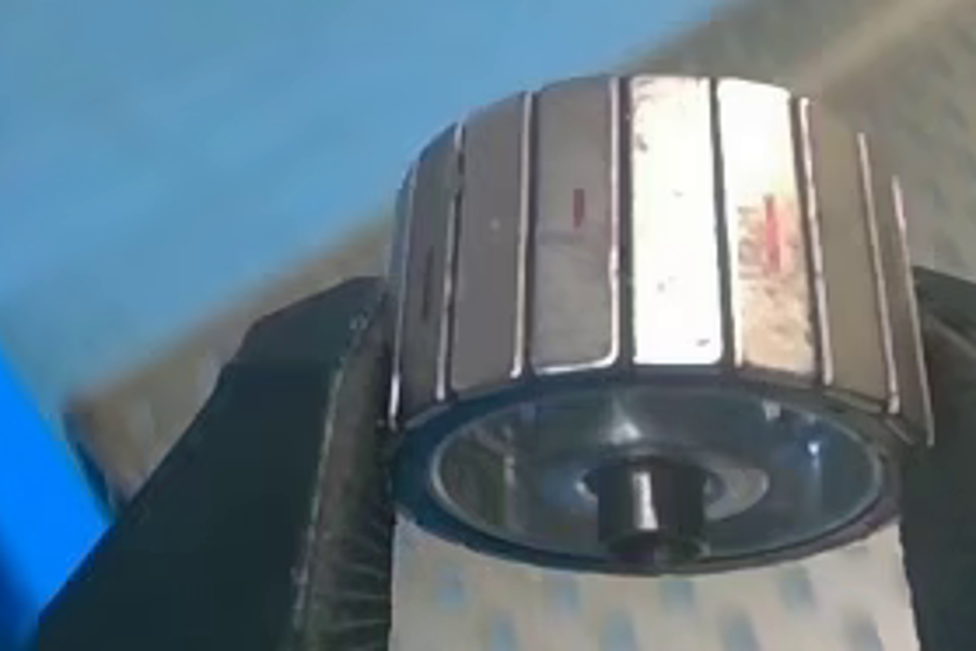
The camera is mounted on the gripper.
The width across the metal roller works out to 3.6 cm.
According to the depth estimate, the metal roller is 8.7 cm from the camera.
